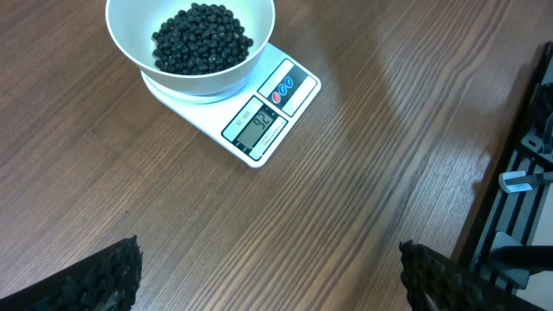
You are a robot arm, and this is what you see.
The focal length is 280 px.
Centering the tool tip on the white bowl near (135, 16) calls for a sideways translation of 15.6 cm left.
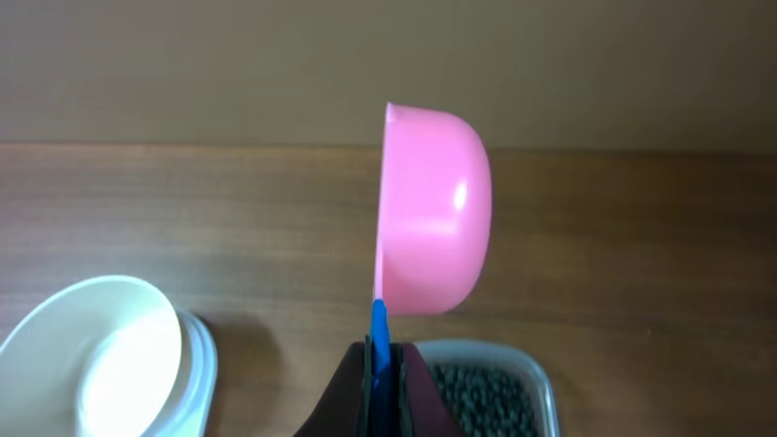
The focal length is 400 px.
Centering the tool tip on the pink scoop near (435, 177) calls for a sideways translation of 1.4 cm right.
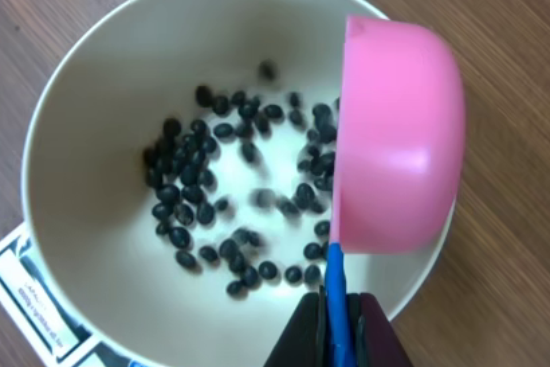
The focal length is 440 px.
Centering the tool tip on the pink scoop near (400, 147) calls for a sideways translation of 1.5 cm right.
